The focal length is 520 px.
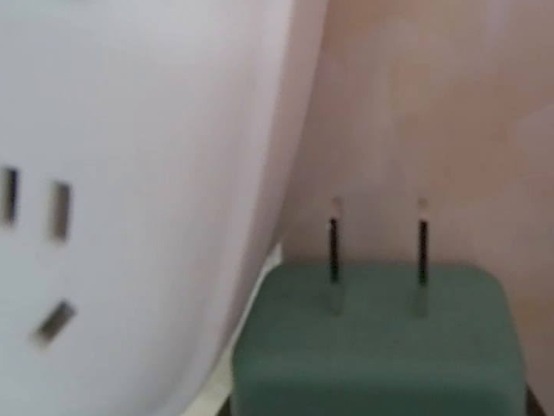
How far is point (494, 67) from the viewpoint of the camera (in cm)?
7.6

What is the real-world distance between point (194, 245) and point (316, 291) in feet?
0.088

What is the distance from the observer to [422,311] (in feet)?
0.256

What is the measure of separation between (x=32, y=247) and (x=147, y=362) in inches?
0.76

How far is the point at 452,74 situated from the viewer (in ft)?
0.257

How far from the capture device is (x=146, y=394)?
2.98 inches

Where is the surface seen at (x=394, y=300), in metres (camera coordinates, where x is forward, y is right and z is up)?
(0.081, 0.019, -0.013)

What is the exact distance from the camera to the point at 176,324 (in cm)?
7.1

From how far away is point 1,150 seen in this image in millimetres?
66

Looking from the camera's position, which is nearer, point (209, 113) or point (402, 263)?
point (209, 113)

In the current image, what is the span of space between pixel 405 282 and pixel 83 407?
0.047 meters

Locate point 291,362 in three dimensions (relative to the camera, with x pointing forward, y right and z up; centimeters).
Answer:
(7.4, 0.3, -1.9)

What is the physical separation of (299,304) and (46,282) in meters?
0.034

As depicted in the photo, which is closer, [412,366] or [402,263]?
[412,366]

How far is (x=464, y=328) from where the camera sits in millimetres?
74

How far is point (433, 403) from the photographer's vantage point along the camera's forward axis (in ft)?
0.229
